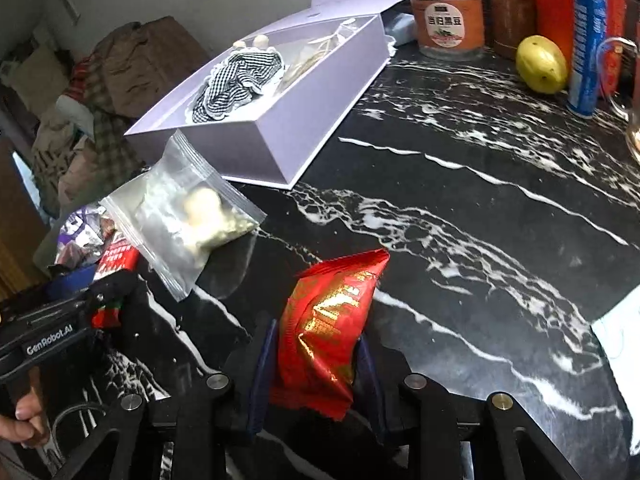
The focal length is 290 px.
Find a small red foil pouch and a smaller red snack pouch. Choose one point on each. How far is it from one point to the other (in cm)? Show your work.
Small red foil pouch: pixel (323, 318), depth ~ 10.0 cm
Smaller red snack pouch: pixel (119, 256), depth ~ 20.9 cm
Difference across the image ~ 17.1 cm
Depth difference = 20.9 - 10.0 = 10.9 cm
Total distance = sqrt(difference across the image**2 + depth difference**2) = sqrt(17.1**2 + 10.9**2) = 20.3 cm
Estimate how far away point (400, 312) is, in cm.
12.9
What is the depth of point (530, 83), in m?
0.178
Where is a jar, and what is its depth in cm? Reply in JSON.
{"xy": [440, 32], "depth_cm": 22.7}
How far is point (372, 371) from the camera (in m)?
0.080
